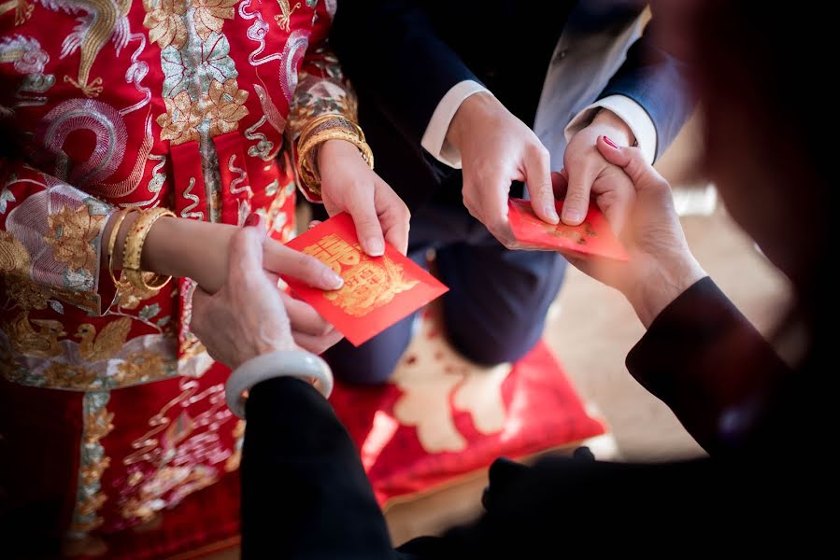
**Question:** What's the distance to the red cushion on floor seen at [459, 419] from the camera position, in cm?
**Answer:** Around 110.5cm

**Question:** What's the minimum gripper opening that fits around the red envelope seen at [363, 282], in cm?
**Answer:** Around 8.1cm

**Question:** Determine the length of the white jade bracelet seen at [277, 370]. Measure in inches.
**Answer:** Around 3.0in

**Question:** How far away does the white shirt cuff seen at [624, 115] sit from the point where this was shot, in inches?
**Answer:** Around 28.9in

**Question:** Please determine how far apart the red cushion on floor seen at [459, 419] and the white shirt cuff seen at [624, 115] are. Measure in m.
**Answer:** Around 0.552m

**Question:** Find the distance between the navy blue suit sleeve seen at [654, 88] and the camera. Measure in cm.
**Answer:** Around 73.3cm

